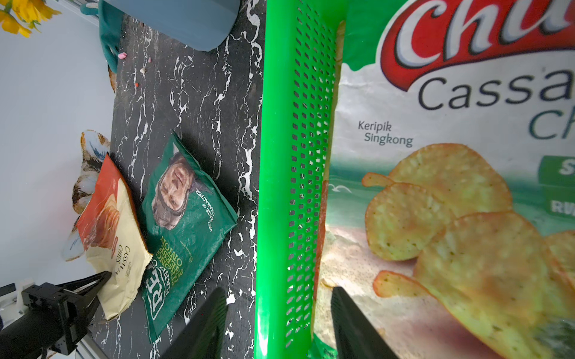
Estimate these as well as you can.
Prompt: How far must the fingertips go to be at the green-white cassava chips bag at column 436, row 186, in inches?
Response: It's 4.5 inches.

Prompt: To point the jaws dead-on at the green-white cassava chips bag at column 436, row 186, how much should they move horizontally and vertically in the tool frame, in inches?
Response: It's 3.9 inches to the right and 1.1 inches up.

